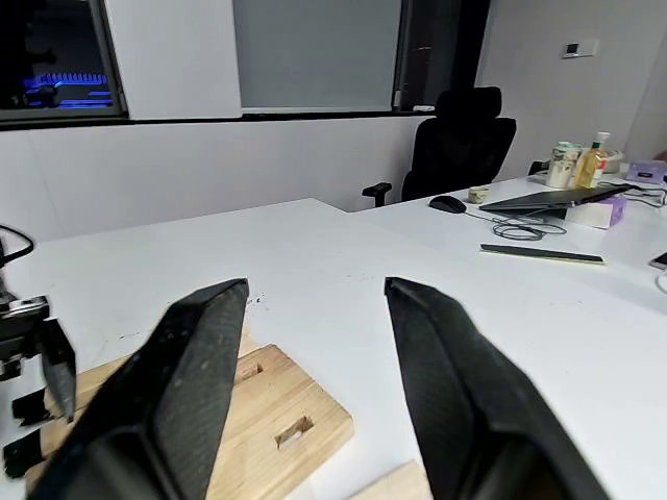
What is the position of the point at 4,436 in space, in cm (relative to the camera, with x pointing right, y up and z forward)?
(-30.4, -15.9, 28.7)

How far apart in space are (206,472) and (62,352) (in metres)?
0.19

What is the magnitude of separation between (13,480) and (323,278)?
422 millimetres

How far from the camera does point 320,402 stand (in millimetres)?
292

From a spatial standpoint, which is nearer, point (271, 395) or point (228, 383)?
point (228, 383)

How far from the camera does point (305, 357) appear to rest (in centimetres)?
38.1

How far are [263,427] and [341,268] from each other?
348 mm

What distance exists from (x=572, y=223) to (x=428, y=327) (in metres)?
0.92

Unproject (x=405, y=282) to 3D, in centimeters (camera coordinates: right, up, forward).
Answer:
(2.2, -0.4, 8.9)

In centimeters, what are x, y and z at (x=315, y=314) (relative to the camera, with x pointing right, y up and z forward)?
(-2.0, -6.7, 45.9)

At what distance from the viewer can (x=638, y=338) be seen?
40.8 cm

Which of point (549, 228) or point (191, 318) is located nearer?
point (191, 318)

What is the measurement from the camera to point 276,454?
0.25 meters

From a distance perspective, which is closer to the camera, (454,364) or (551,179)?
(454,364)

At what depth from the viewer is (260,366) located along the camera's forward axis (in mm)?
344

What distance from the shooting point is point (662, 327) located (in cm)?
42.6

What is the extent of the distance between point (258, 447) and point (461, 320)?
245 mm

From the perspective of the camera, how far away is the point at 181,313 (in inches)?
2.82

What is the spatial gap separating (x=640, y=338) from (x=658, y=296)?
0.481 feet

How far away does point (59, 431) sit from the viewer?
273 mm

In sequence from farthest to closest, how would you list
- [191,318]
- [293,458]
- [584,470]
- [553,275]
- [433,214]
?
[433,214] > [553,275] > [293,458] > [191,318] > [584,470]

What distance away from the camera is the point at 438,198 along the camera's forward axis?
2.990 ft

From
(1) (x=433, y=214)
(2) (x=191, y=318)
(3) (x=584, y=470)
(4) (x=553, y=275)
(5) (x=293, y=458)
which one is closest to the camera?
(3) (x=584, y=470)
